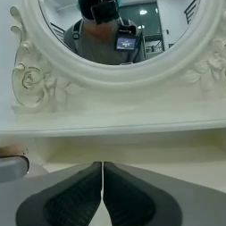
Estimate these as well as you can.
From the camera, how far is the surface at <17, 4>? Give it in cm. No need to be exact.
25
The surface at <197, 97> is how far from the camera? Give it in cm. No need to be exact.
28
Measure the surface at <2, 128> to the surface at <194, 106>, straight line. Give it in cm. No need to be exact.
42
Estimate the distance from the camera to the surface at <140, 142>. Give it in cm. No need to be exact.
31
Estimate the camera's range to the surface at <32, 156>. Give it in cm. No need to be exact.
25
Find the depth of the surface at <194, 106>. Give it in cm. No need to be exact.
27
